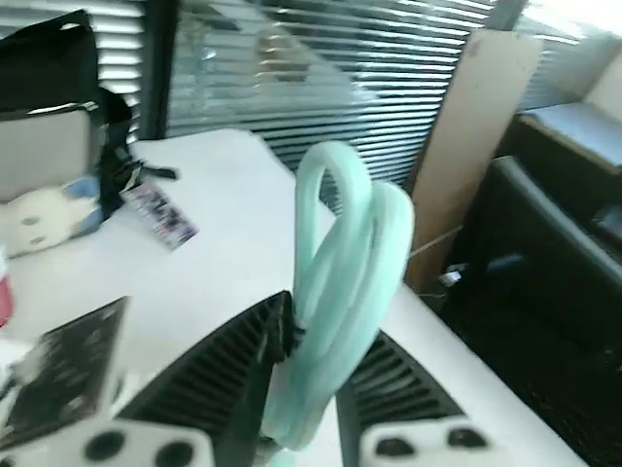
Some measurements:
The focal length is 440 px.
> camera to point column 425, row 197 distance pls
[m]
1.223 m.
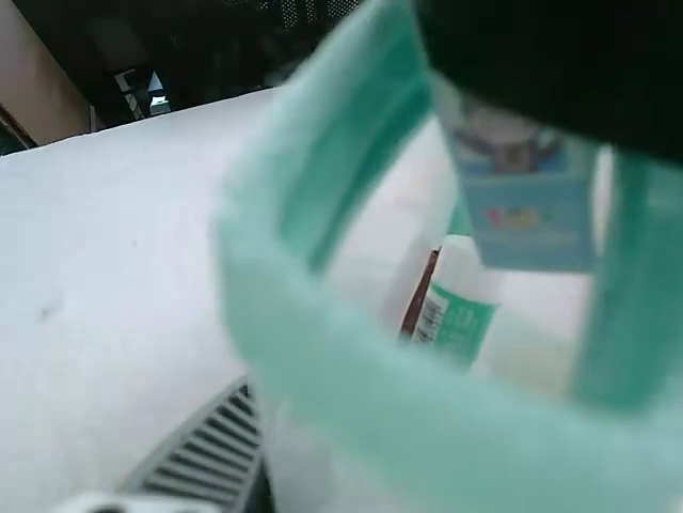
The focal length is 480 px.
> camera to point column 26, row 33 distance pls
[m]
1.027 m.
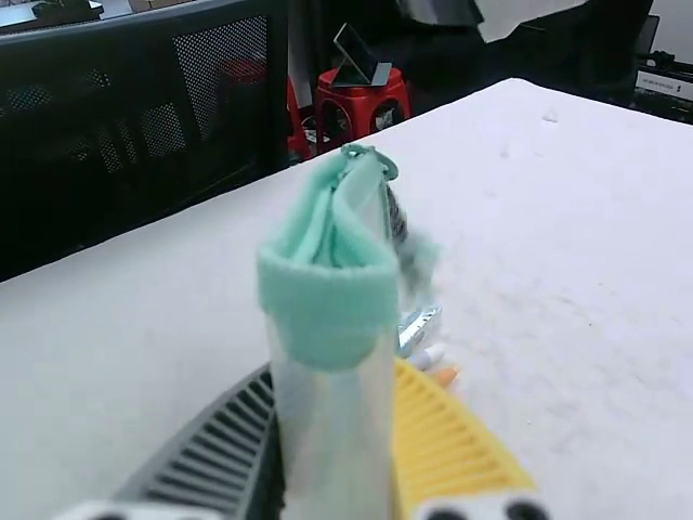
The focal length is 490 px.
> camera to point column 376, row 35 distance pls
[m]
1.967 m.
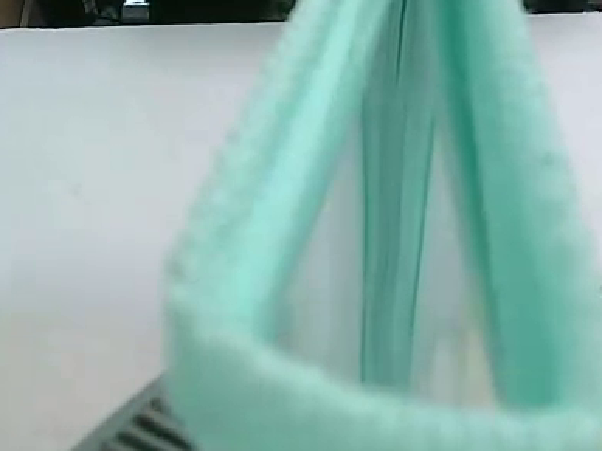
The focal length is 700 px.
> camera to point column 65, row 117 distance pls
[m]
0.415 m.
